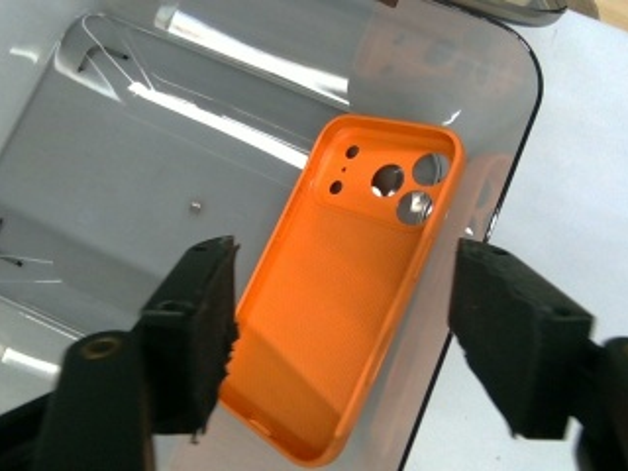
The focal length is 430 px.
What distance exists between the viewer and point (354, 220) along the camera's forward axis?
0.672 feet

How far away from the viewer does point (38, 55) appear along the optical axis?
23.0cm

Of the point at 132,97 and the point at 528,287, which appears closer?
the point at 528,287

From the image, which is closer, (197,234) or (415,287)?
(415,287)

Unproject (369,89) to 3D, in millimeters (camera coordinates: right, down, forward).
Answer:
(31, -80, 235)

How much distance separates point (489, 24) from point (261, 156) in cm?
12.6

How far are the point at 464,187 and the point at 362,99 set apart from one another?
0.088 m

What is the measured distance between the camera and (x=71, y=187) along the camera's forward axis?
22.5cm

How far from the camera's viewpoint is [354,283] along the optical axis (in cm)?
19.5

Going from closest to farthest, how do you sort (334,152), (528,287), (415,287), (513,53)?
(528,287) < (513,53) < (415,287) < (334,152)

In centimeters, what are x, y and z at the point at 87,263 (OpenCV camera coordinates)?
(-11.9, 1.5, 22.0)

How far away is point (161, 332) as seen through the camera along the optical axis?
0.069 metres

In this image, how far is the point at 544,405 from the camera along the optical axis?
7.0 centimetres

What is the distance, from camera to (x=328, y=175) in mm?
218

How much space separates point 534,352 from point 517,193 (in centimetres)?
18.3

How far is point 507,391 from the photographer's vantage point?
0.250 feet

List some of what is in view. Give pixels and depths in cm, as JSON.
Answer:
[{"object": "orange phone case", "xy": [348, 295], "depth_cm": 19.4}]

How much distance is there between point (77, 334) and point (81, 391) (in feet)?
0.607
